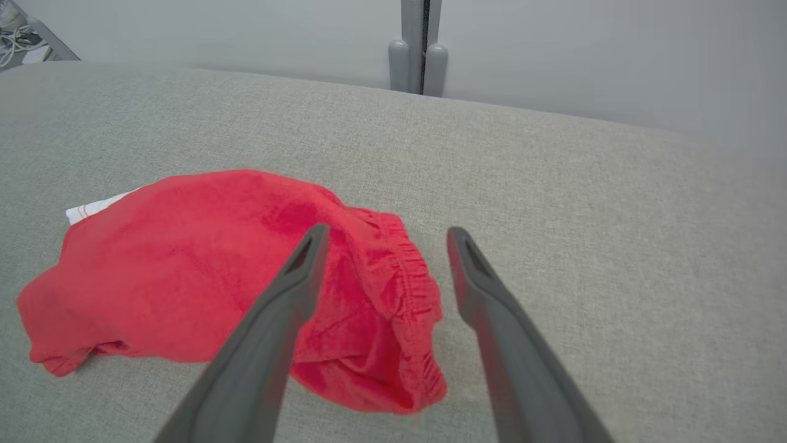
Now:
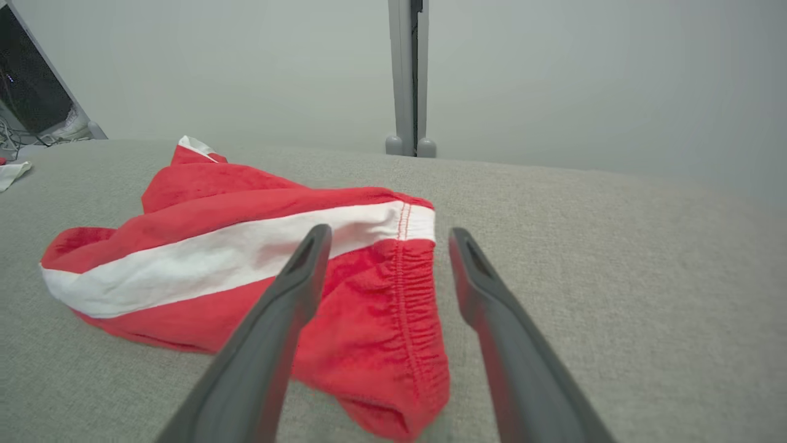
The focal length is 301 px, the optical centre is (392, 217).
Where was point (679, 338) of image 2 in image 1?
[671, 355]
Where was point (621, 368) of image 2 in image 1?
[615, 384]
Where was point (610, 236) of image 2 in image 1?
[634, 236]
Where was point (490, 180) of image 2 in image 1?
[515, 149]
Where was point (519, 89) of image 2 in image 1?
out of view
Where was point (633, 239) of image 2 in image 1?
[656, 240]
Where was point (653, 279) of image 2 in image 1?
[664, 290]
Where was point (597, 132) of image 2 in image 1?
[640, 49]
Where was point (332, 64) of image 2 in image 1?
out of view
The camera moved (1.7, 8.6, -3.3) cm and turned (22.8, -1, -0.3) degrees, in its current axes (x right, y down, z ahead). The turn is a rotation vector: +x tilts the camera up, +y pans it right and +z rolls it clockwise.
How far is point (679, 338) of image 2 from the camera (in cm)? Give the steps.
In image 1: (671, 355)
Lens distortion: too large to triangulate
Depth by eye ≈ 16.8 cm
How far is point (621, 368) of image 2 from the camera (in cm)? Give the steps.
In image 1: (615, 384)
Lens distortion: too large to triangulate
Depth by eye ≈ 15.8 cm
